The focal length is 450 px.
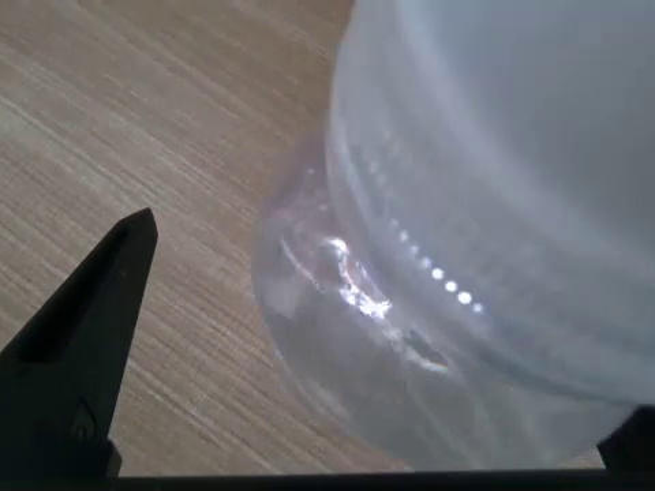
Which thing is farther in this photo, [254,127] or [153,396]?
[254,127]

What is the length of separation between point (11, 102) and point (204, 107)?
10.2 centimetres

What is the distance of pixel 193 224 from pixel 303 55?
11.7cm

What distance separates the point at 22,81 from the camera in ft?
0.75

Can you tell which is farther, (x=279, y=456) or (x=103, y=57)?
(x=103, y=57)

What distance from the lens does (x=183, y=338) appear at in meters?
0.20

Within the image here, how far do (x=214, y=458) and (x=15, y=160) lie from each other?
0.18 meters

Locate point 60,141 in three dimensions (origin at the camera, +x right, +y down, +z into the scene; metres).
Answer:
(-0.139, -0.054, 0.221)

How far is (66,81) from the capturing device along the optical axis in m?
0.23

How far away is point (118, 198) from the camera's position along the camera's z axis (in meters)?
0.22

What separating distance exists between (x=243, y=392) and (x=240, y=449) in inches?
0.93

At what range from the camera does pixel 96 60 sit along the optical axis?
23.7 cm

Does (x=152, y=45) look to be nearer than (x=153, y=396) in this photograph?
No

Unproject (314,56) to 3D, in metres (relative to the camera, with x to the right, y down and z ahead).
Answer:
(-0.008, -0.107, 0.254)

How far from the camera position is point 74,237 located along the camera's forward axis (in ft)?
0.68

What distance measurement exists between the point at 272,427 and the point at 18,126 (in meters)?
0.20

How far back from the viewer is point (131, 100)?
0.764ft

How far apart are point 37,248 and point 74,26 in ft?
0.43

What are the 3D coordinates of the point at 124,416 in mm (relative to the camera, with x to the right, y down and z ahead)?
(-88, 74, 187)

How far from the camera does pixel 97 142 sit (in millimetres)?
223

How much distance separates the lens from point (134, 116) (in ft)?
0.76
